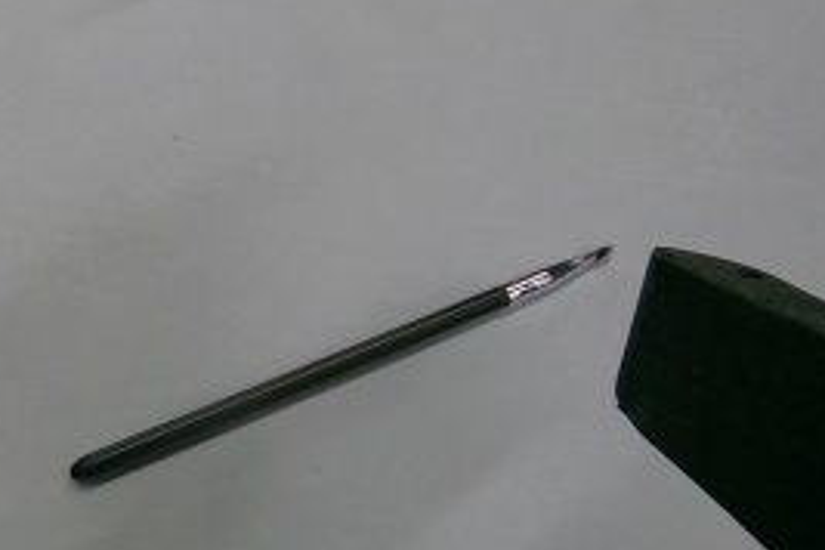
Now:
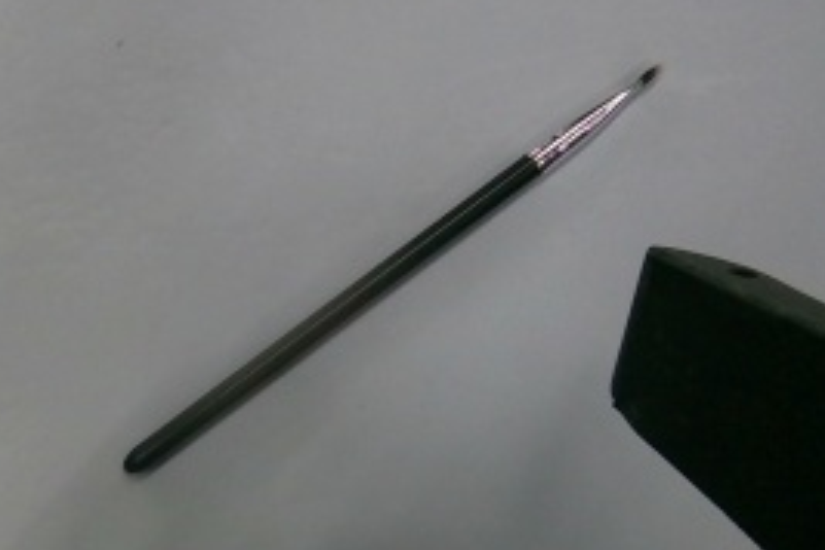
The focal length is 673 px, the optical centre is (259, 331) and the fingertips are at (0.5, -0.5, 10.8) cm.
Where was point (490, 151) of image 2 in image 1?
[467, 280]
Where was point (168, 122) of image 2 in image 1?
[199, 200]
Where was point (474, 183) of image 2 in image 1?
[452, 299]
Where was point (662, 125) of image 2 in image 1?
[614, 292]
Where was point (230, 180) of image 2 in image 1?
[239, 254]
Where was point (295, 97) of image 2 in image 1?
[309, 206]
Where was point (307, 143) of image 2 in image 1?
[312, 241]
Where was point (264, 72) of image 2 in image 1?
[288, 184]
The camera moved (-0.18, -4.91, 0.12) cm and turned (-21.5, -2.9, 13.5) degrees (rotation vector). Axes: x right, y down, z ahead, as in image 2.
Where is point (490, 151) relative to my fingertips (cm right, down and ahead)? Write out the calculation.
Match in image 1: (467, 280)
Lens distortion: small
Corrected for the turn = (467, 280) rotated by (21.5, 2.9, -13.5) degrees = (481, -58)
Disparity in y = -58 - 151 = -209 px
Pixels from centre = -58 - 331 = -389 px
Depth = (focal length * move down - pixels from centre * move ahead) / disparity = (673 * (-4.91) - (-389) * 0.12) / (-209) = (-3304.43 - (-46.68)) / (-209) = -3257.75 / (-209) = 15.6 cm
Right of the camera = (x - centre x) * depth / focal length = (490 - 259) * 15.6 / 673 = 5.4 cm
Down from the camera = (y - centre y) * depth / focal length = (151 - 331) * 15.6 / 673 = -4.2 cm
Offset = (right, down, depth) - fingertips = (5.4, -4.2, 15.6) - (0.5, -0.5, 10.8) = (4.9, -3.7, 4.8) cm
If I closed now, would that point be between the fingertips? no
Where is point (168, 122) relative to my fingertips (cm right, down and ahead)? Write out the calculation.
Match in image 1: (199, 200)
Lens distortion: small
Corrected for the turn = (199, 200) rotated by (21.5, 2.9, -13.5) degrees = (160, -76)
Disparity in y = -76 - 122 = -198 px
Pixels from centre = -76 - 331 = -407 px
Depth = (focal length * move down - pixels from centre * move ahead) / disparity = (673 * (-4.91) - (-407) * 0.12) / (-198) = (-3304.43 - (-48.84)) / (-198) = -3255.59 / (-198) = 16.4 cm
Right of the camera = (x - centre x) * depth / focal length = (168 - 259) * 16.4 / 673 = -2.2 cm
Down from the camera = (y - centre y) * depth / focal length = (122 - 331) * 16.4 / 673 = -5.1 cm
Offset = (right, down, depth) - fingertips = (-2.2, -5.1, 16.4) - (0.5, -0.5, 10.8) = (-2.7, -4.6, 5.6) cm
If I closed now, would that point be between the fingertips? no
